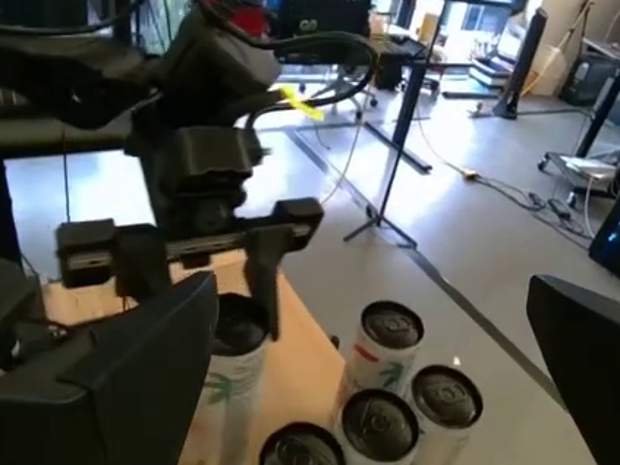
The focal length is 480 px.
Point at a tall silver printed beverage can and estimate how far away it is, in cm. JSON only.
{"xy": [375, 424], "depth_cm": 31.7}
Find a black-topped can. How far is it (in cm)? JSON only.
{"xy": [443, 395], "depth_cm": 34.8}
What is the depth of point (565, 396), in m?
0.094
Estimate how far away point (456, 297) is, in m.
2.254
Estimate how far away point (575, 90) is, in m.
5.524
